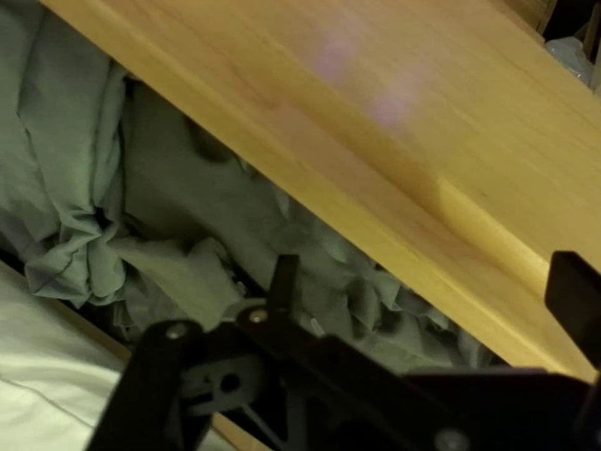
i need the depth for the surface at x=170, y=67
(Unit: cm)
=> From where the picture was taken, the surface at x=170, y=67 is about 15.5cm away.
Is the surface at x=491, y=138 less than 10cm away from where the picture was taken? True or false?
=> false
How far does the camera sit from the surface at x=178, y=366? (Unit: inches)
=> The distance from the camera to the surface at x=178, y=366 is 3.8in.
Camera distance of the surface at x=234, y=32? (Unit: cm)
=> The distance from the camera to the surface at x=234, y=32 is 17.1cm.
